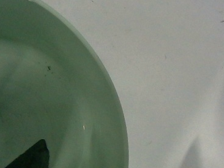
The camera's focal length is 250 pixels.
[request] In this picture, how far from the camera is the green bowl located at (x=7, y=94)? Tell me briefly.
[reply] About 4.7 inches from the camera.
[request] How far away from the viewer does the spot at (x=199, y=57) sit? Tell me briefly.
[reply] Somewhere near 5.1 inches.
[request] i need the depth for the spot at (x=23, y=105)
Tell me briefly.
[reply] 4.8 inches.
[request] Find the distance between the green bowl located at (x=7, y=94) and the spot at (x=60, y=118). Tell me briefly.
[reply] Close to 1.1 inches.
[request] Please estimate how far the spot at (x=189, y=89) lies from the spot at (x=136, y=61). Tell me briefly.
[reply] roughly 1.2 inches
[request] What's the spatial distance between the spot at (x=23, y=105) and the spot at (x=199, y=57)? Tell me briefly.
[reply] Looks like 3.7 inches.
